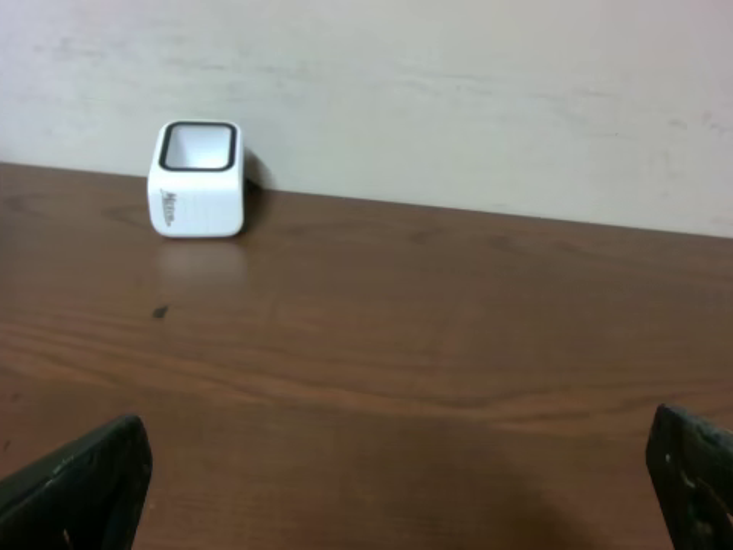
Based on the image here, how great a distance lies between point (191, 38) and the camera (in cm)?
53.0

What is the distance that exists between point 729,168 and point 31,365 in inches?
27.21

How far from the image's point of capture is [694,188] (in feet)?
1.825

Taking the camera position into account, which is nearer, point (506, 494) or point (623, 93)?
point (506, 494)

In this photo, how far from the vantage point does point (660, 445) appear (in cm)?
9.0

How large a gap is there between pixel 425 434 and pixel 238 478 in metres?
0.113

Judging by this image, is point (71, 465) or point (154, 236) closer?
point (71, 465)

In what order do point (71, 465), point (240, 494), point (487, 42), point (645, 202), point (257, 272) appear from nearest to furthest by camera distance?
point (71, 465)
point (240, 494)
point (257, 272)
point (487, 42)
point (645, 202)

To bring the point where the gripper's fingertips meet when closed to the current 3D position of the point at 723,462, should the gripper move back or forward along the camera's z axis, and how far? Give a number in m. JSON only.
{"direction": "back", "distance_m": 0.023}

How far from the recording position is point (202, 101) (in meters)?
0.564

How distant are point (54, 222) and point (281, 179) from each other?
0.241 meters

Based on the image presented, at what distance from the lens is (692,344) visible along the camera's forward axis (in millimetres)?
409

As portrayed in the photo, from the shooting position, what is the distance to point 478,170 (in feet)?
1.881

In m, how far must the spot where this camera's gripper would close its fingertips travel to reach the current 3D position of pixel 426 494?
0.203

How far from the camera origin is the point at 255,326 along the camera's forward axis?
0.394m

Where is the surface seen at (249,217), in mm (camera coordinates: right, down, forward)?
(-128, -63, 554)

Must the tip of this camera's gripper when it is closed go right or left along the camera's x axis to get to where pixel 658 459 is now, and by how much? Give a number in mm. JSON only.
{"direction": "right", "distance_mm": 50}

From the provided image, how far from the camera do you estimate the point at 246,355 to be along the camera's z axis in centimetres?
36.4

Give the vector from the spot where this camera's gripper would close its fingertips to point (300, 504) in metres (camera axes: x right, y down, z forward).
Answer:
(-0.039, 0.088, 0.171)

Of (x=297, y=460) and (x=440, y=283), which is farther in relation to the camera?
(x=440, y=283)

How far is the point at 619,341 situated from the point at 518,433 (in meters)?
0.153

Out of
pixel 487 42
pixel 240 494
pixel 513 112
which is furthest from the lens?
pixel 513 112

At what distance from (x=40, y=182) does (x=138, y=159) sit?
0.111 meters

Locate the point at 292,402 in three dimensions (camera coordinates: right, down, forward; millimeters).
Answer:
(-48, 83, 327)

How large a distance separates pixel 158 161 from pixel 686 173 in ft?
1.864

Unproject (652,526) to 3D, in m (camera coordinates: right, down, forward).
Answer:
(0.158, 0.139, 0.265)

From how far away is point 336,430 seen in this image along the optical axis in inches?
12.23
